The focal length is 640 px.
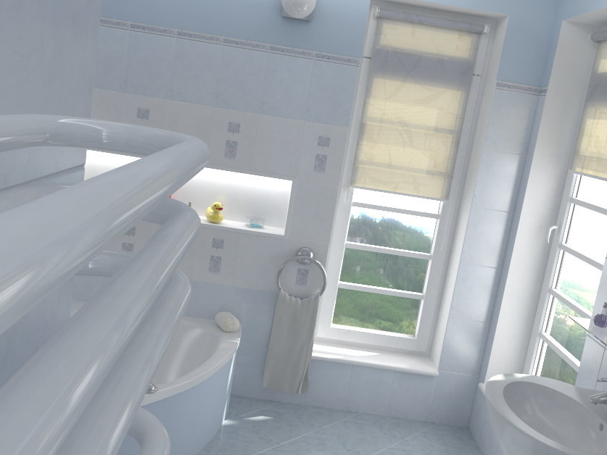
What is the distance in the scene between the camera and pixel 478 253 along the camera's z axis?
3725 millimetres

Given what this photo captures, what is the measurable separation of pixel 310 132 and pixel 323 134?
0.23ft

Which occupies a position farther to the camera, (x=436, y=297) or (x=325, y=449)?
(x=436, y=297)

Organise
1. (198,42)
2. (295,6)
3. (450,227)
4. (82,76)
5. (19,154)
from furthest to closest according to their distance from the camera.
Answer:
(450,227), (198,42), (295,6), (82,76), (19,154)

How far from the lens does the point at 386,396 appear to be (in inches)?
153

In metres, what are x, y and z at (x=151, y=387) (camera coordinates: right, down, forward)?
(-0.65, 0.69, 2.77)

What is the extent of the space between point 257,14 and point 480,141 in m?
1.43

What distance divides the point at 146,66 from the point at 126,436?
192 cm

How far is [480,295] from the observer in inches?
149

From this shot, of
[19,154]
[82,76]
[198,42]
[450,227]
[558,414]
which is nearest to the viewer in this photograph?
[19,154]

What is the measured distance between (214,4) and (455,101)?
1.47 meters

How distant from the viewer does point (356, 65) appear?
3.50 metres

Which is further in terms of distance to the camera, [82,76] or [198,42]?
[198,42]

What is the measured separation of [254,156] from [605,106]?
1822 millimetres

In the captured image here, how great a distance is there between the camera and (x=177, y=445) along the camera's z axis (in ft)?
9.81

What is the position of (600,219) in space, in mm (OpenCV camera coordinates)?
(1439, -41, 3134)

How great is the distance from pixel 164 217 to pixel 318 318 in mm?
3667

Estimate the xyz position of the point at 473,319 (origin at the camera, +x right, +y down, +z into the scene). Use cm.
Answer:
(100, 54, 380)

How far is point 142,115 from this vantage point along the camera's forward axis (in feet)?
11.6

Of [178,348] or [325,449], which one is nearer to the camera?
[325,449]

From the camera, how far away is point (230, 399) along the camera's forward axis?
12.4 feet

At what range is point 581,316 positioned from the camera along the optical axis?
3.18m

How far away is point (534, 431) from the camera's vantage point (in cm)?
210
